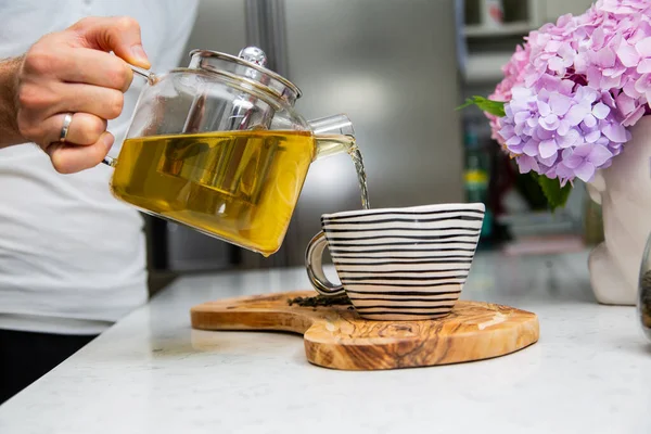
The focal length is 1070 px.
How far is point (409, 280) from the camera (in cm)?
73.7
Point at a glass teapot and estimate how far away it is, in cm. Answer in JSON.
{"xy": [224, 149], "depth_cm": 69.9}
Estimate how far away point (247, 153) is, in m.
0.703
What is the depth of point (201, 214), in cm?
70.6
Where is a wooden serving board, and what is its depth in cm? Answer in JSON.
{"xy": [377, 336], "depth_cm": 69.8}
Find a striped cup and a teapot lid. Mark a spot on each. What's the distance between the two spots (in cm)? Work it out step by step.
Striped cup: at (398, 257), depth ≈ 73.4 cm
Teapot lid: at (246, 71), depth ≈ 70.8 cm
Difference in the image plane ≈ 16.1 cm
Depth difference = 73.4 − 70.8 = 2.6 cm
Total distance = √(difference in the image plane² + depth difference²) = √(16.1² + 2.6²) = 16.3 cm
